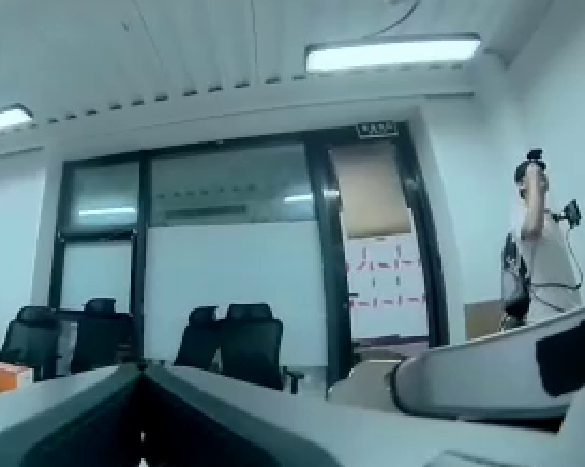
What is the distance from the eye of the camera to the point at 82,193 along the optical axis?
2710mm

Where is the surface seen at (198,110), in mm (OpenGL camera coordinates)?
(-735, 1051, -2560)

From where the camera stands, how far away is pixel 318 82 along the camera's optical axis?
8.858 ft

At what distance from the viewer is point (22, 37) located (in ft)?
4.669

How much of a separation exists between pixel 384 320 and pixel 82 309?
258.2cm

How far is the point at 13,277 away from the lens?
6.978ft

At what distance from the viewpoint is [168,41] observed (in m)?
1.924

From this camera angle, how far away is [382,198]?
117.42 inches

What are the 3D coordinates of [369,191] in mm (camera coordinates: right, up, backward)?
(670, 349, -2980)

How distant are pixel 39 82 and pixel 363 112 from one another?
279.8 cm

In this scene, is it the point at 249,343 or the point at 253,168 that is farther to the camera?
the point at 253,168

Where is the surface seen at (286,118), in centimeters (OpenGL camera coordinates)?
(-1.5, 98.3, -281.4)

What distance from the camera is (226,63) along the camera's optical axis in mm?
2271

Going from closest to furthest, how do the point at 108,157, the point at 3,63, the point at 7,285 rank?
the point at 3,63 < the point at 7,285 < the point at 108,157

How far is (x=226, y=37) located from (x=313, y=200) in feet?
4.975

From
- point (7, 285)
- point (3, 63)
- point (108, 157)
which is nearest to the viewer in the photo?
point (3, 63)

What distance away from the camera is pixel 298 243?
9.348 feet

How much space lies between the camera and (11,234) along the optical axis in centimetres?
220.6

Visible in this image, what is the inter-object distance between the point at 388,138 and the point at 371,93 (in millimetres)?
500

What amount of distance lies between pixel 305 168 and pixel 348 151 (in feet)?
1.380

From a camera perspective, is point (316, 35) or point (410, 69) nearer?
point (316, 35)

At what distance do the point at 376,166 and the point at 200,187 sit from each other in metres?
1.586

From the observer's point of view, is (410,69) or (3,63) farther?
(410,69)
